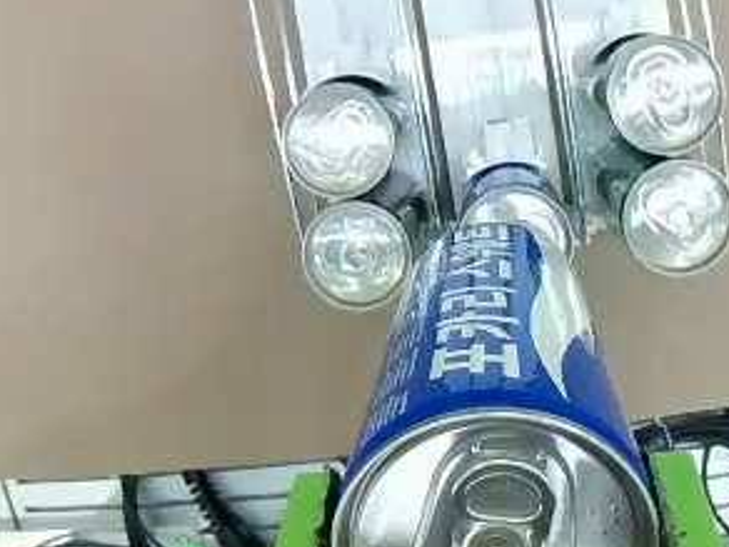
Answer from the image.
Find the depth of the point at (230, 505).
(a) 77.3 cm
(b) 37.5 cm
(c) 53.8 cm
(a)
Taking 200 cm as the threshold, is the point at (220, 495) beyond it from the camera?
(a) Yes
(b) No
(b)
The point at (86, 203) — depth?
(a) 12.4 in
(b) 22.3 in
(b)
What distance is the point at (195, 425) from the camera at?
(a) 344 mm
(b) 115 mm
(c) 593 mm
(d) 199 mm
(c)
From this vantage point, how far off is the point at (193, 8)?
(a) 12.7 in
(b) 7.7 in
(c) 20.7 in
(c)
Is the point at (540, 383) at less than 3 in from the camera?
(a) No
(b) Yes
(a)
